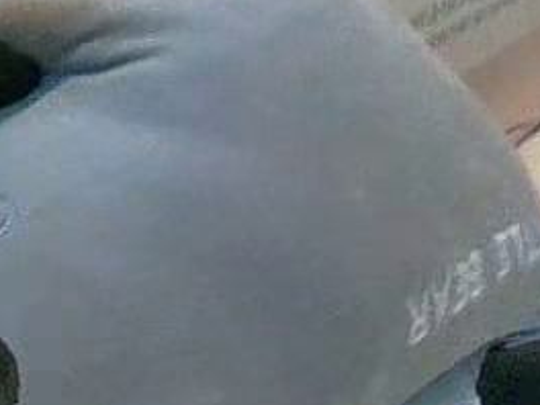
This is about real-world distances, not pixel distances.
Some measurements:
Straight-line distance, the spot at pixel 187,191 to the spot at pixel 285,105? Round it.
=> roughly 3 in
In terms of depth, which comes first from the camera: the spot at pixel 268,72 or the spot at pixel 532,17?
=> the spot at pixel 268,72
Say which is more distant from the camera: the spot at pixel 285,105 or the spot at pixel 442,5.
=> the spot at pixel 442,5
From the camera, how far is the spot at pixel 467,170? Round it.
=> roughly 16 in
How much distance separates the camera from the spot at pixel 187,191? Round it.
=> roughly 12 in
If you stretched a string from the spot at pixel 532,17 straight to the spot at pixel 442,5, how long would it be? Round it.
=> roughly 6 in
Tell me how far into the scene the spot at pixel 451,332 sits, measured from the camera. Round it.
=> roughly 15 in
